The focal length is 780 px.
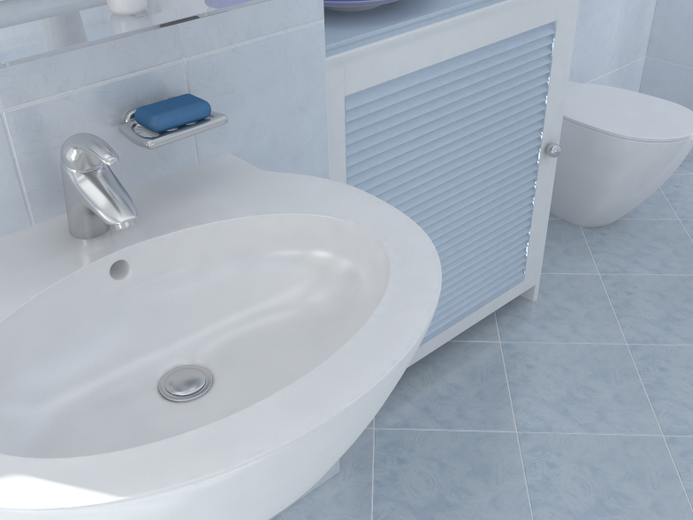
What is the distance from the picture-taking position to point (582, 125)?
238cm

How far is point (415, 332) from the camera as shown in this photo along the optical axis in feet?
2.64

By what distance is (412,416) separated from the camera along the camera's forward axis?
6.19ft

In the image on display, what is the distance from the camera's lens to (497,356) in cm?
206

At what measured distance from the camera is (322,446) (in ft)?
2.40

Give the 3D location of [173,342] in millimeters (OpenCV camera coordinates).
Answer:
(-221, 106, 995)

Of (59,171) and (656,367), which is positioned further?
(656,367)

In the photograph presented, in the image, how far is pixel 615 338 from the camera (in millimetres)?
2120

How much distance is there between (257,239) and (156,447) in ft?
1.35

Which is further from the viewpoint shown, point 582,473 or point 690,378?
point 690,378

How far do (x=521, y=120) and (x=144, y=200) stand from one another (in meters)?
1.10

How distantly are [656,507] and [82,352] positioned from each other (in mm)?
1270

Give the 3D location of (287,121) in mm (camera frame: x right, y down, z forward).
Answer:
(-92, -217, 1231)

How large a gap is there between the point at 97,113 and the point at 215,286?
10.6 inches

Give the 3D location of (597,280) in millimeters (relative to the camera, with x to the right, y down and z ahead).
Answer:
(745, 62, 2349)

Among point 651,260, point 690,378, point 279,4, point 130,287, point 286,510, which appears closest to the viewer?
point 130,287

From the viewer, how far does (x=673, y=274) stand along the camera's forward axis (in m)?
2.37

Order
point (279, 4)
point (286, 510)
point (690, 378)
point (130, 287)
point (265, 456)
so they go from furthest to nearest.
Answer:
point (690, 378) → point (286, 510) → point (279, 4) → point (130, 287) → point (265, 456)

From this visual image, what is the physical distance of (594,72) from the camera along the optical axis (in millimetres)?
2794

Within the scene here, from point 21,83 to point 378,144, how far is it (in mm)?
776

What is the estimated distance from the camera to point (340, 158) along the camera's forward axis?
4.87ft

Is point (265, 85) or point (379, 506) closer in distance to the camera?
point (265, 85)

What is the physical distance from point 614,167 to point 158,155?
1.67m
